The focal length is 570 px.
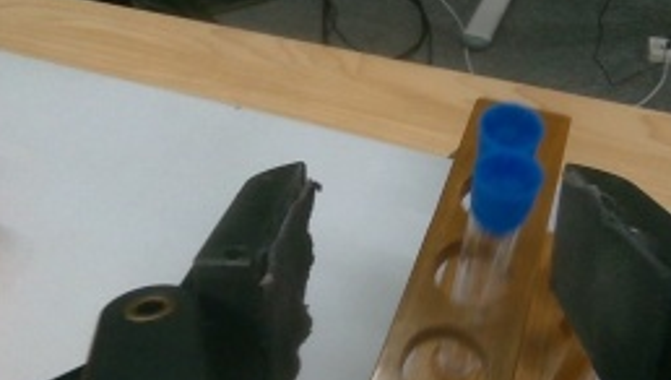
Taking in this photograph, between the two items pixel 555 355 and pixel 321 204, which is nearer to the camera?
pixel 555 355

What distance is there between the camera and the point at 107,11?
470 millimetres

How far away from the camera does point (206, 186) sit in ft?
1.014

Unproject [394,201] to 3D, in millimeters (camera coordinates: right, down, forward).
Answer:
(31, 6, 289)

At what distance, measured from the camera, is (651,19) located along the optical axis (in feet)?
4.480

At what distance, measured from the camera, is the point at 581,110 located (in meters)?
0.344

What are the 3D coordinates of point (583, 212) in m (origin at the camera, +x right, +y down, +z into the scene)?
(0.040, 0.004, 0.088)

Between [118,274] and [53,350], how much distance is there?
0.137ft

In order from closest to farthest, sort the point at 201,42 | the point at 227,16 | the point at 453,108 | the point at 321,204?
the point at 321,204
the point at 453,108
the point at 201,42
the point at 227,16

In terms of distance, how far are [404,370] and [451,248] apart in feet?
0.131

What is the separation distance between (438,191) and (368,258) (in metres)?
0.054

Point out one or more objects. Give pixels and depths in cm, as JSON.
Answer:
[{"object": "wooden rack", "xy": [469, 347], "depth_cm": 14.8}]

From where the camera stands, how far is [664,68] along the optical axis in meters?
1.250

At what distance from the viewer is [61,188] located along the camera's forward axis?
0.318 m

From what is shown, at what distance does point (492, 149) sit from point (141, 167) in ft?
0.774

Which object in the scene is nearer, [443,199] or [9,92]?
[443,199]

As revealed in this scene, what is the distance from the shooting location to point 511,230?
5.50 inches

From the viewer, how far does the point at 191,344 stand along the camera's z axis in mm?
67
